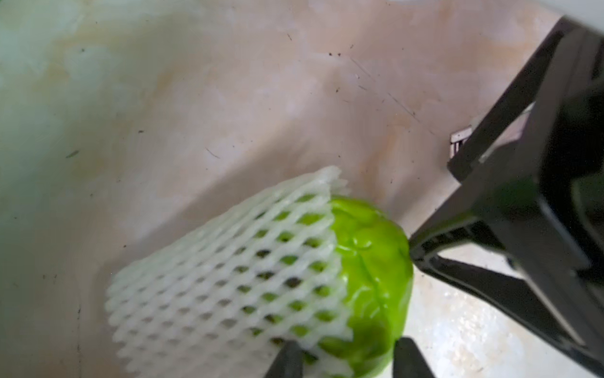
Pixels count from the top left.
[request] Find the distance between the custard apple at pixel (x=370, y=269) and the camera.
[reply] The custard apple at pixel (x=370, y=269) sits about 4.3 inches away.
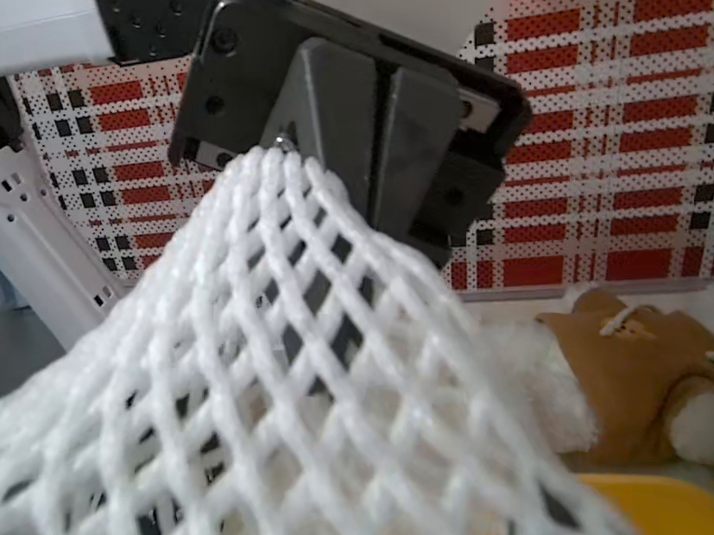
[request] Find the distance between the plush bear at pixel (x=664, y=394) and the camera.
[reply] The plush bear at pixel (x=664, y=394) sits about 19.8 inches away.
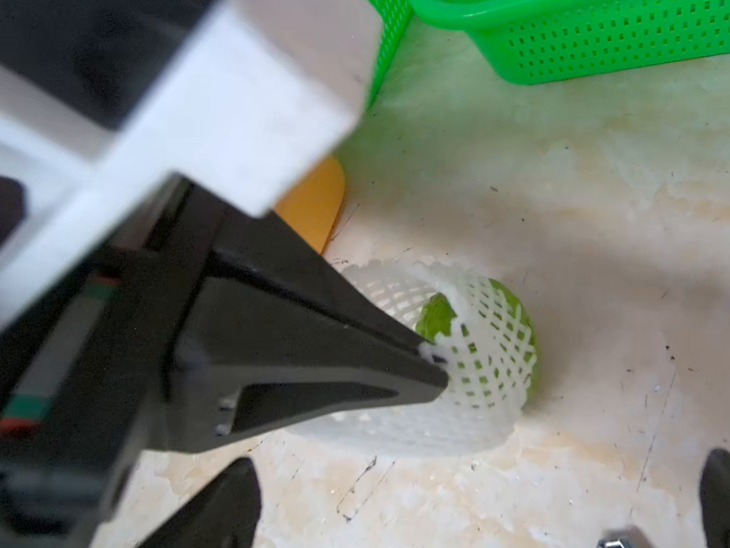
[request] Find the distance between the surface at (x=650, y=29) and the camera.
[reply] The surface at (x=650, y=29) sits about 9.0 inches away.
